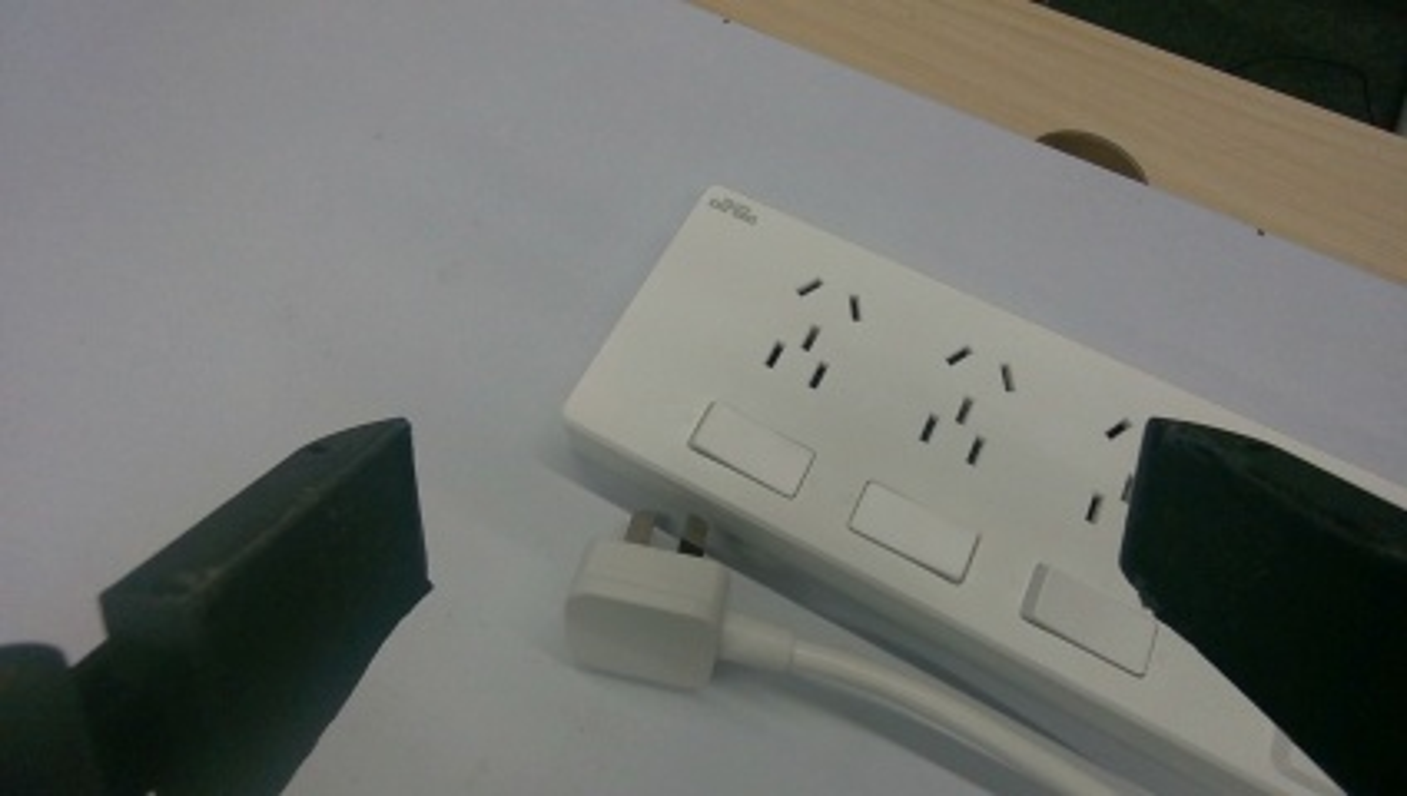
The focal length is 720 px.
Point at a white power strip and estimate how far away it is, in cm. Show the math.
Location: (814, 402)
Endpoints: (922, 663), (1067, 339)
Span in pixels = sqrt((1067 - 922)^2 + (663 - 339)^2) = 355 px
True span: about 9.4 cm
Depth = focal length * true span / span in pixels = 720 * 9.4 / 355 = 19.1 cm
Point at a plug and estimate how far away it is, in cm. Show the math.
Location: (648, 605)
Endpoints: (576, 586), (723, 609)
Span in pixels = sqrt((723 - 576)^2 + (609 - 586)^2) = 149 px
True span: about 3.3 cm
Depth = focal length * true span / span in pixels = 720 * 3.3 / 149 = 15.9 cm
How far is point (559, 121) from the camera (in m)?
0.256
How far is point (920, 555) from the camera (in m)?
0.171
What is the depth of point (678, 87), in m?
0.262
